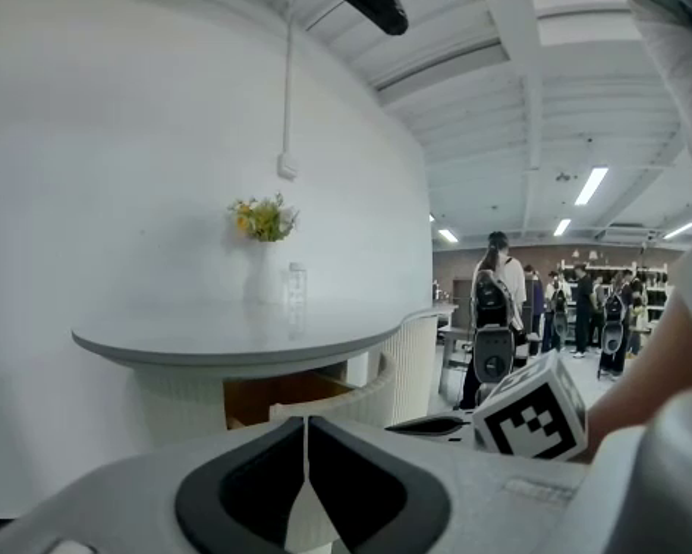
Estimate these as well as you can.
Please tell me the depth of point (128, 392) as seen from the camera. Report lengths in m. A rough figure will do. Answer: It's roughly 0.38 m from the lens.
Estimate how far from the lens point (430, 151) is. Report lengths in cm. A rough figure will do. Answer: Somewhere near 281 cm.
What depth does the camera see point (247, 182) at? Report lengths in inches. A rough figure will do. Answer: The camera is 30 in from point (247, 182).
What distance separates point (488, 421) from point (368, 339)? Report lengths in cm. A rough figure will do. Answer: Around 12 cm, point to point.
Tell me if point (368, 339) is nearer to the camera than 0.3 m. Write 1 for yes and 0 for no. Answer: 1
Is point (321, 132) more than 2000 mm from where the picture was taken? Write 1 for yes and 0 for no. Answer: 0
